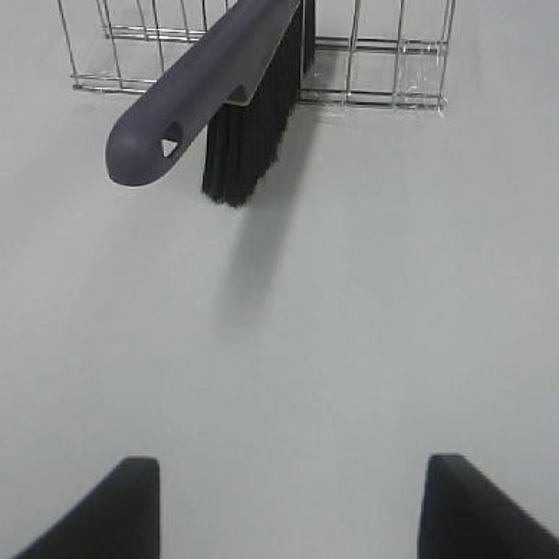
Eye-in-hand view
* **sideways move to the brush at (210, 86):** 3.5 cm to the left
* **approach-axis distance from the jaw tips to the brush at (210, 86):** 28.9 cm
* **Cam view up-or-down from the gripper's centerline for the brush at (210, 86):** up
